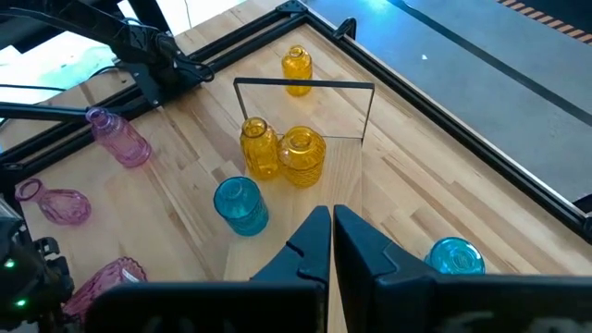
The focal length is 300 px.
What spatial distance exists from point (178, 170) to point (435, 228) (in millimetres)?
474

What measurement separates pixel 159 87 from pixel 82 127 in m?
0.18

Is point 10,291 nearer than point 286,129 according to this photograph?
Yes

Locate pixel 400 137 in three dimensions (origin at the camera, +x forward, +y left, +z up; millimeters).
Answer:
(585, -192, 57)

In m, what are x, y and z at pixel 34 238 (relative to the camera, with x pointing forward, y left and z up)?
(0.522, 0.469, -0.126)

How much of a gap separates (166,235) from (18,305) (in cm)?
20.2

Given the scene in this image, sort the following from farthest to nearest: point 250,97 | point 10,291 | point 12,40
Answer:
point 12,40 > point 250,97 > point 10,291

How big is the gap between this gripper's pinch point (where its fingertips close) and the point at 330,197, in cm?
37.9

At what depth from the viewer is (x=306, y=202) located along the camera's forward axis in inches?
19.04

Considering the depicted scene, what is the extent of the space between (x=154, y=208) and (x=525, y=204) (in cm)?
64.8

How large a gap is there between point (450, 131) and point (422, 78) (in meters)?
1.36

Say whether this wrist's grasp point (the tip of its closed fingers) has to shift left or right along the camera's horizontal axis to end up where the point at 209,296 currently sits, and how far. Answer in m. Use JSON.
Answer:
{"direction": "left", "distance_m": 0.021}

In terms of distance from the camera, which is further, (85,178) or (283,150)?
(85,178)

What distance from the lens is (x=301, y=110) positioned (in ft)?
2.06

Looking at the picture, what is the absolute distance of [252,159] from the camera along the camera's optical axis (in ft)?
1.48

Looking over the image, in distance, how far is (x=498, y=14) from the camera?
2012 millimetres

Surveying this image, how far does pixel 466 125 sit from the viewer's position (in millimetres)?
575

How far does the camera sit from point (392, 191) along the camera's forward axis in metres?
0.53

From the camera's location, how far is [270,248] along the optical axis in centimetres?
45.2

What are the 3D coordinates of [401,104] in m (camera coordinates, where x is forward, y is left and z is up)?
(0.623, -0.209, 0.130)

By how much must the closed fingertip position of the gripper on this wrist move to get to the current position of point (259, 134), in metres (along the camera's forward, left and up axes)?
(0.314, 0.070, 0.064)

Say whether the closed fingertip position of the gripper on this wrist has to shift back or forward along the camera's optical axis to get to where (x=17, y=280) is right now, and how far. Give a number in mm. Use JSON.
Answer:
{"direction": "forward", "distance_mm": 215}

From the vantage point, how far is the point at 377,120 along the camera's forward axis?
606mm

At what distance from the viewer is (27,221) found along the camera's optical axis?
540 millimetres

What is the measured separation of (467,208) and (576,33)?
220.4 cm

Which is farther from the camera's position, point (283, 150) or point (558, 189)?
point (558, 189)

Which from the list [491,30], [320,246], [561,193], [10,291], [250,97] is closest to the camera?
[320,246]
